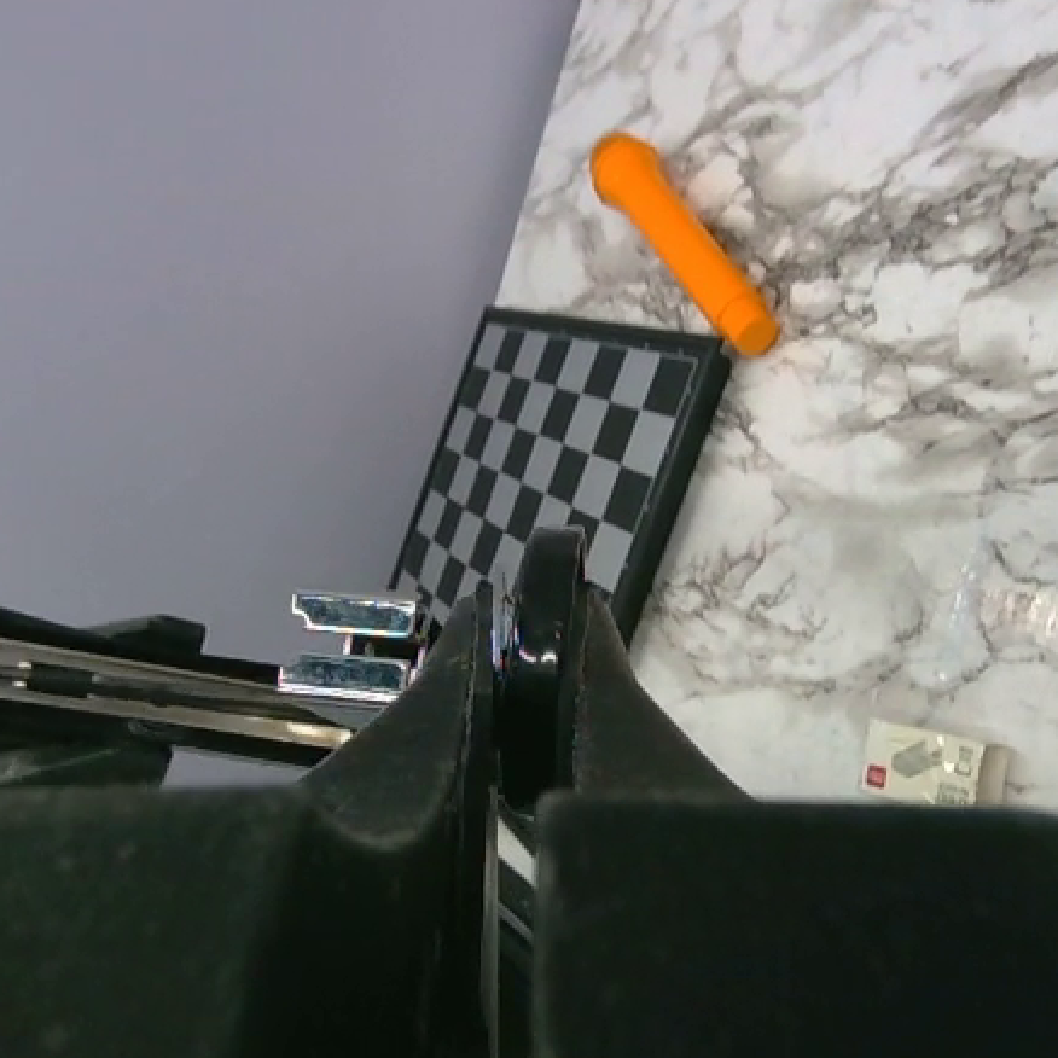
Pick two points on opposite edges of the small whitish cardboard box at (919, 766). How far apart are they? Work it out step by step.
True size ≈ 5.4 cm
Endpoints: (866, 756), (1004, 782)
Apparent size = √((1004 - 866)² + (782 - 756)²) = 140 px
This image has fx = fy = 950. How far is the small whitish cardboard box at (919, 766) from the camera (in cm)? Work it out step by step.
Distance from the camera = focal length · true size / apparent size = 950 · 5.4 / 140 = 36.6 cm
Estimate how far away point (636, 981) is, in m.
0.03
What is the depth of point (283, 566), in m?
0.78
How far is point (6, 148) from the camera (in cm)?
65.4
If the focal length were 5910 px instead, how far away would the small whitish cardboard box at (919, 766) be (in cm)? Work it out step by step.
Distance from the camera = focal length · true size / apparent size = 5910 · 5.4 / 140 = 228.0 cm
